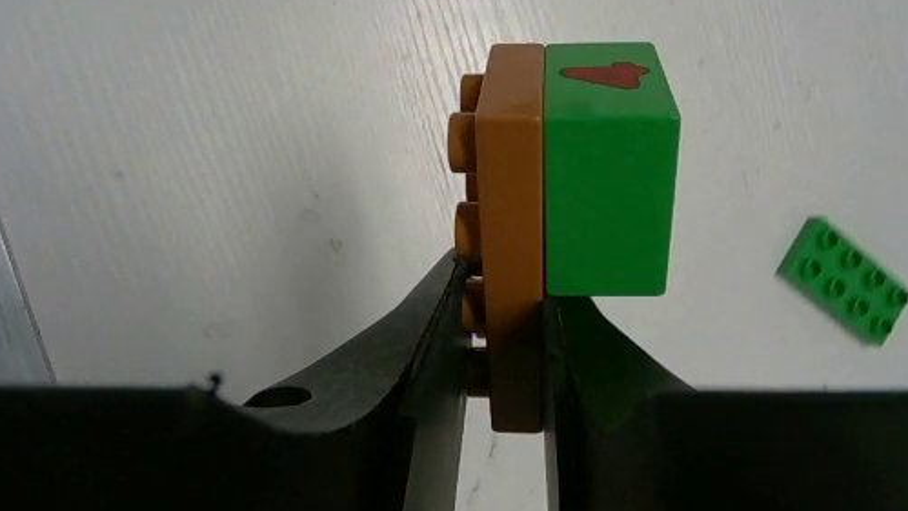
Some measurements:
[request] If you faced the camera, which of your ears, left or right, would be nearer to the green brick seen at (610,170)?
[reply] left
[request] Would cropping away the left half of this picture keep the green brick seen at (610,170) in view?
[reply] yes
